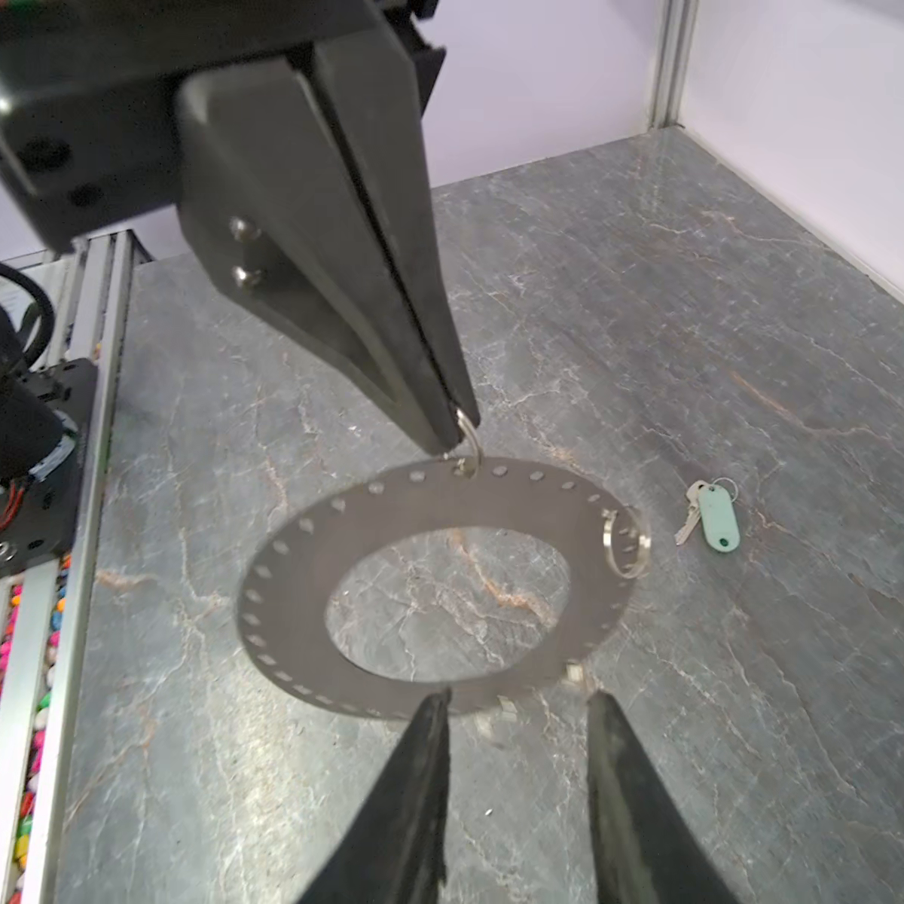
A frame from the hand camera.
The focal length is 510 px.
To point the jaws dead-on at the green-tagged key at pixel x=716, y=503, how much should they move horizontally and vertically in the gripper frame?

right by 142 millimetres, then down by 109 millimetres

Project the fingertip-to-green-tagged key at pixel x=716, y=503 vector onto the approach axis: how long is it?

241 millimetres

